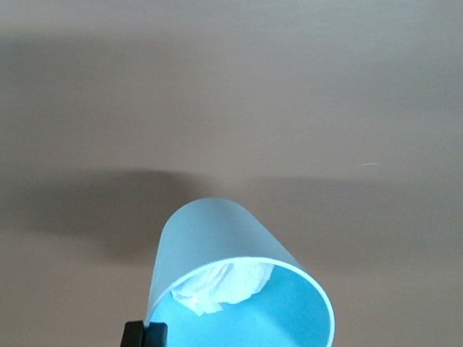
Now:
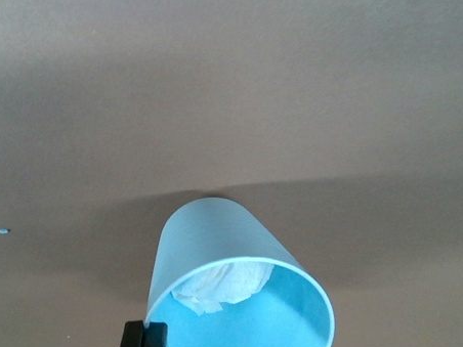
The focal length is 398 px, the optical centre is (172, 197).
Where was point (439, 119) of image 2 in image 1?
[32, 162]
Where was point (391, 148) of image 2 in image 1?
[2, 178]
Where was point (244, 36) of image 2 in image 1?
out of view
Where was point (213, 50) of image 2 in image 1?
out of view
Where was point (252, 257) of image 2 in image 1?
moved
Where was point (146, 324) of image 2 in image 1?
on the gripper
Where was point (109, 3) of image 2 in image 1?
out of view
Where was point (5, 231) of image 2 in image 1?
out of view
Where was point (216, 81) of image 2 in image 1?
out of view
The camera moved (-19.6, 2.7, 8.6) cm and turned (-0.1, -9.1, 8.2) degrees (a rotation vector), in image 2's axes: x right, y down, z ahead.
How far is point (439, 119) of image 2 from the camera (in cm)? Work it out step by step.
Match in image 1: (32, 162)
Lens distortion: small
With the camera's turn undone = (32, 162) rotated by (0.1, 9.1, -8.2) degrees = (96, 178)
Shift in x = 96 - 439 = -343 px
Pixels from centre = 96 - 172 = -76 px
Depth = (focal length × move right - pixels from centre × move ahead) / shift = (398 × (-19.6) - (-76) × 8.6) / (-343) = (-7800.8 - (-653.6)) / (-343) = -7147.2 / (-343) = 20.8 cm
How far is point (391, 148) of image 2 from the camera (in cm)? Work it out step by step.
Match in image 1: (2, 178)
Lens distortion: small
With the camera's turn undone = (2, 178) rotated by (0.1, 9.1, -8.2) degrees = (71, 197)
Shift in x = 71 - 391 = -320 px
Pixels from centre = 71 - 172 = -101 px
Depth = (focal length × move right - pixels from centre × move ahead) / shift = (398 × (-19.6) - (-101) × 8.6) / (-320) = (-7800.8 - (-868.6)) / (-320) = -6932.2 / (-320) = 21.7 cm
